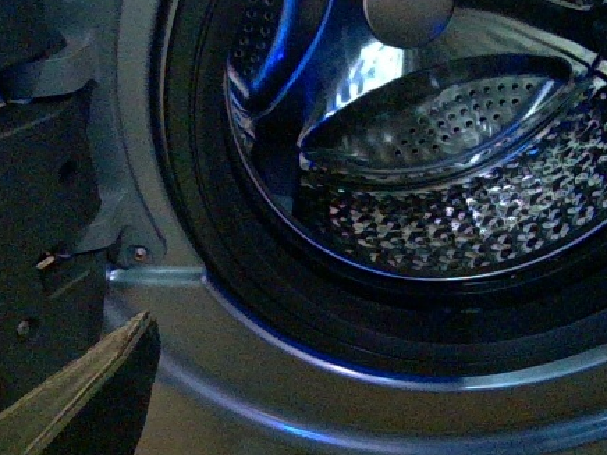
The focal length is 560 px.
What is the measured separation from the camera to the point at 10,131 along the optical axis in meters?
0.22

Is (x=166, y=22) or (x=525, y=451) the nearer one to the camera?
(x=166, y=22)

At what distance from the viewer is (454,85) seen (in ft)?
2.43

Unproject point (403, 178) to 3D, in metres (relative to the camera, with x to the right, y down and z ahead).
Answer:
(0.129, -0.063, 0.716)

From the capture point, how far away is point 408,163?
2.463 feet

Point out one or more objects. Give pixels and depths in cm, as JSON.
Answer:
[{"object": "door hinge bracket", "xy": [61, 71], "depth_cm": 24.2}]

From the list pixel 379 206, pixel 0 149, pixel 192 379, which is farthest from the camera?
pixel 379 206

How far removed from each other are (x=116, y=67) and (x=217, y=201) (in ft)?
0.28

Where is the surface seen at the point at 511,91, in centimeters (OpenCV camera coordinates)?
(28.3, -18.5, 74.1)

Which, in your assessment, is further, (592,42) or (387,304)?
(592,42)

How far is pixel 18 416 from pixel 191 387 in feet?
1.03

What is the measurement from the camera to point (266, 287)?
34.6 cm

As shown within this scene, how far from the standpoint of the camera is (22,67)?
0.768 feet

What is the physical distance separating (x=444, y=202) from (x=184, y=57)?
1.536 ft

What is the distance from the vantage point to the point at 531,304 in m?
0.42

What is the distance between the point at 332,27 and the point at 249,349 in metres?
0.46

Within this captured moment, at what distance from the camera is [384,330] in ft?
1.32

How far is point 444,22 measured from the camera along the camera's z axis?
26.79 inches
